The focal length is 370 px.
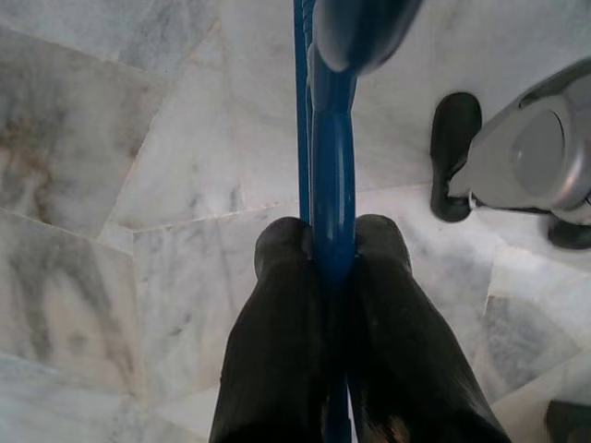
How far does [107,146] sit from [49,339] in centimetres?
43.5

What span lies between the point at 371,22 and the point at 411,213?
583mm

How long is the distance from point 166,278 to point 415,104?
525mm

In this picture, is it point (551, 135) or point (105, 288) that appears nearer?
point (551, 135)

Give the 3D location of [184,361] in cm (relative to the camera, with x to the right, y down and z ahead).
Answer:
(-22.0, 27.2, 72.6)

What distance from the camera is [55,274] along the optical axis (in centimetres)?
71.4

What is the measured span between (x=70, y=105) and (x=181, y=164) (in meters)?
0.221

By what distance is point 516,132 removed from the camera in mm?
291

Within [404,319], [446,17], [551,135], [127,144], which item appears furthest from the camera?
[127,144]

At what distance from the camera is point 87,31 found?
1.985ft

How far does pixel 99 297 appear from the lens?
2.362ft

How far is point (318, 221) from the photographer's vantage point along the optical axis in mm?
76

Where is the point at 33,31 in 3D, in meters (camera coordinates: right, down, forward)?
(-0.446, -0.329, 0.620)

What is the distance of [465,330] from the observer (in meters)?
0.642

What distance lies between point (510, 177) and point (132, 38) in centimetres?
59.7

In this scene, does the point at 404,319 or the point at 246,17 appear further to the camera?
the point at 246,17

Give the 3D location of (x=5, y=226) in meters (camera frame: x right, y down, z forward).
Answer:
(-0.554, 0.004, 0.696)

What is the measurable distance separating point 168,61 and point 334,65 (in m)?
0.622

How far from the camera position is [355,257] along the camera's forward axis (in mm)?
77

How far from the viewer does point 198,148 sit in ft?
2.086

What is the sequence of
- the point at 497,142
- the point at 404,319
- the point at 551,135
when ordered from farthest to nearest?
the point at 497,142
the point at 551,135
the point at 404,319

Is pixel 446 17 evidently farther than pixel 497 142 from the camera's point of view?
Yes

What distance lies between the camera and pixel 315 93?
0.071 m
